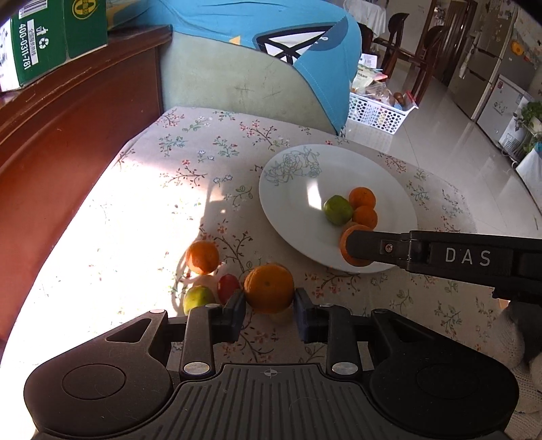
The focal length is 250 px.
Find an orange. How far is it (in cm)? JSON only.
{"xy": [270, 283], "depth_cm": 14.1}
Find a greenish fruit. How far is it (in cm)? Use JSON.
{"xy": [337, 210], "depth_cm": 26.8}
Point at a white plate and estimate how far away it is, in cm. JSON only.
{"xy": [298, 180], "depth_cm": 31.5}
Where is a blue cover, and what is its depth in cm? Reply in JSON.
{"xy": [315, 36], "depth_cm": 27.3}
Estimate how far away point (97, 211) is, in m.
0.25
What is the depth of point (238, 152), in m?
0.34
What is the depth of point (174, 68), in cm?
34.0
